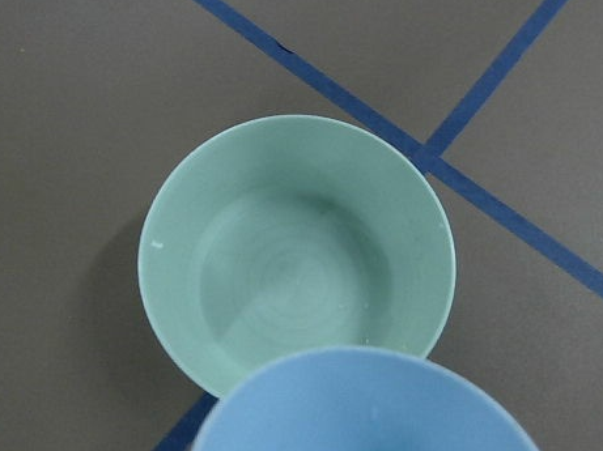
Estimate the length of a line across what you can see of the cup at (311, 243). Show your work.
Real span ≈ 12.2 cm
Opposite edges: (139, 277), (444, 217)
Span in pixels = √((444 - 139)² + (277 - 217)²) = 311 px
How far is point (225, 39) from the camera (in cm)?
33.0
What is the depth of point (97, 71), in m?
0.32
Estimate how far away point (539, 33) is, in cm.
33.3
